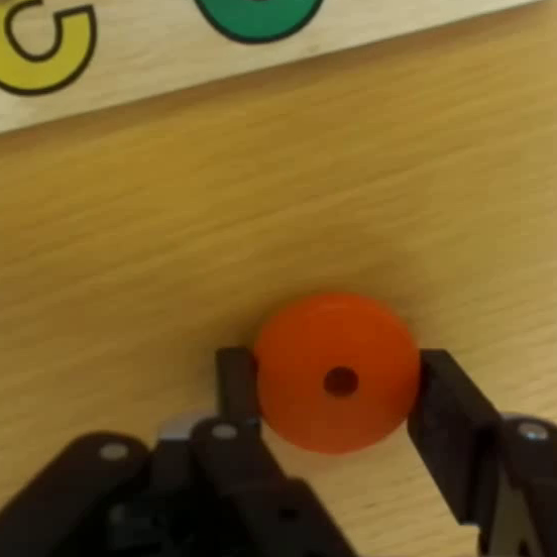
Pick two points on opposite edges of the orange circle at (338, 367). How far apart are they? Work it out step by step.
True size ≈ 3.6 cm
Edges: (331, 291), (346, 453)
Size in pixels = √((346 − 331)² + (453 − 291)²) = 163 px
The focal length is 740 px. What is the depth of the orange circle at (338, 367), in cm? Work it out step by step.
Depth = focal length × true size ÷ size in pixels = 740 × 3.6 ÷ 163 = 16.3 cm
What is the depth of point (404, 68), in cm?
15.8
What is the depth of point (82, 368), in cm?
17.7
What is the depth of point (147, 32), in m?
0.143
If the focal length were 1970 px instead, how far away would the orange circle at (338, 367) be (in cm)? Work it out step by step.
Depth = focal length × true size ÷ size in pixels = 1970 × 3.6 ÷ 163 = 43.5 cm
